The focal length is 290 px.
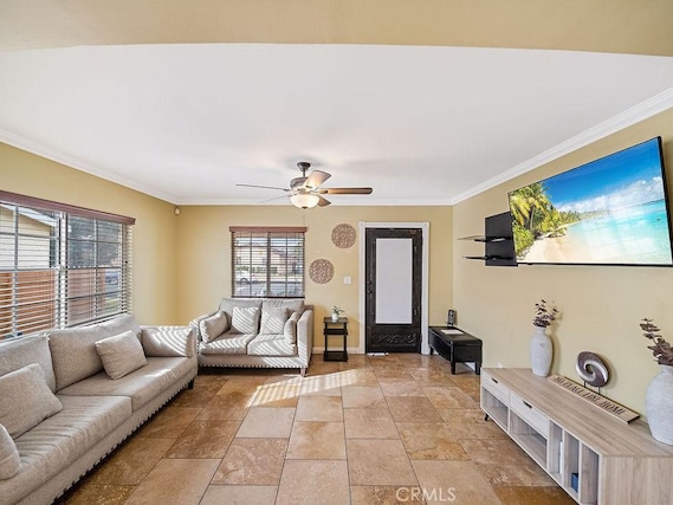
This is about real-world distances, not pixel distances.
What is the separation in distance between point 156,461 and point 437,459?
215cm

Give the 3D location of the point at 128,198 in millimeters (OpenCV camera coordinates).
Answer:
(-2725, -713, 3751)

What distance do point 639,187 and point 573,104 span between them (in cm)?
64

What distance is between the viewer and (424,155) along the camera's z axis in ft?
9.41

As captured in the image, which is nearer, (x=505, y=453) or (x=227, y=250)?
(x=505, y=453)

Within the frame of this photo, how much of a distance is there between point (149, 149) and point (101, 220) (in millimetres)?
1379

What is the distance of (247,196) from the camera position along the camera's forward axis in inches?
183

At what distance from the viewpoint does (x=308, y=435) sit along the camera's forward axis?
2566mm

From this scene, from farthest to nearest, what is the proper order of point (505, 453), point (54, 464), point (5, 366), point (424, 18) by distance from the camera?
point (505, 453), point (5, 366), point (54, 464), point (424, 18)

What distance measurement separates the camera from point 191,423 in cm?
272

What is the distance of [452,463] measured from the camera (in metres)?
2.26

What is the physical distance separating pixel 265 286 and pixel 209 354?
1.41 meters

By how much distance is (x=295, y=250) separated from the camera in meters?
4.94

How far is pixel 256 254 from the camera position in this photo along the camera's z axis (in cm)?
494

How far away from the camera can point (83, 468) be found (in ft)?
6.20

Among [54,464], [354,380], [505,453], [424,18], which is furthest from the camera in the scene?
[354,380]

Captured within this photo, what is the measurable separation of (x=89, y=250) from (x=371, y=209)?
3.85 meters

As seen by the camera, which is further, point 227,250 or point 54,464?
point 227,250

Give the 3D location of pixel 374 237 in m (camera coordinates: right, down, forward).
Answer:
(0.62, -0.26, 4.95)

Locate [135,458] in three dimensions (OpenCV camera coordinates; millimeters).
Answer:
(-1561, 1592, 2227)

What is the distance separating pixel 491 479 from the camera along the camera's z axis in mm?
2115

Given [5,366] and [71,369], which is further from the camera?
[71,369]

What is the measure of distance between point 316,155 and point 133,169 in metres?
2.16
